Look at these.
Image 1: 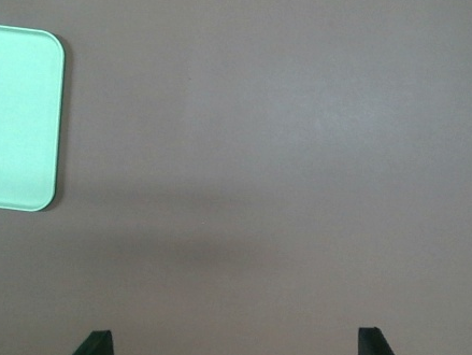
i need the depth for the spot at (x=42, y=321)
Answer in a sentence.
In camera coordinates, the spot at (x=42, y=321) has a depth of 672 mm.
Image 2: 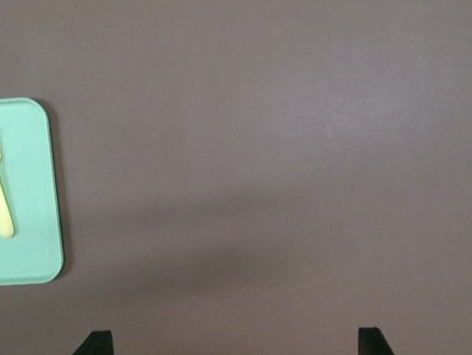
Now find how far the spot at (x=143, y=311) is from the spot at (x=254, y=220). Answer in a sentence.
The direct distance between the spot at (x=254, y=220) and the spot at (x=143, y=311) works out to 214 mm.
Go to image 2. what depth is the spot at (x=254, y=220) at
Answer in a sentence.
The distance from the camera to the spot at (x=254, y=220) is 588 mm.
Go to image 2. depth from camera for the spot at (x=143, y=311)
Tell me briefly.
The camera depth at the spot at (x=143, y=311) is 618 mm.
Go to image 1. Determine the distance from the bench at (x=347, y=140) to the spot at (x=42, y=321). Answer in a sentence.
The Euclidean distance from the bench at (x=347, y=140) to the spot at (x=42, y=321) measures 553 mm.
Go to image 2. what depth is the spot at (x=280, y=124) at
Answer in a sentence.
The distance between the camera and the spot at (x=280, y=124) comes out to 573 mm.
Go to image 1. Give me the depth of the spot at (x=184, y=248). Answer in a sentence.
From the lens, the spot at (x=184, y=248) is about 645 mm away.
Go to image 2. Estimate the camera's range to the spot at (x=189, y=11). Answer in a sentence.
The z-distance from the camera to the spot at (x=189, y=11) is 576 mm.
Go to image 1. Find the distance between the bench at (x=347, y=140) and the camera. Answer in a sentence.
The z-distance from the camera to the bench at (x=347, y=140) is 612 mm.
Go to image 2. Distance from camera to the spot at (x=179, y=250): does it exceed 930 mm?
no
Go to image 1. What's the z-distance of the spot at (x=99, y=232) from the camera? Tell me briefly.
The depth of the spot at (x=99, y=232) is 652 mm.
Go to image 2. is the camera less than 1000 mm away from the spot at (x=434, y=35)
yes
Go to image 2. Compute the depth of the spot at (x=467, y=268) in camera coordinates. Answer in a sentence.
The camera is separated from the spot at (x=467, y=268) by 558 mm.
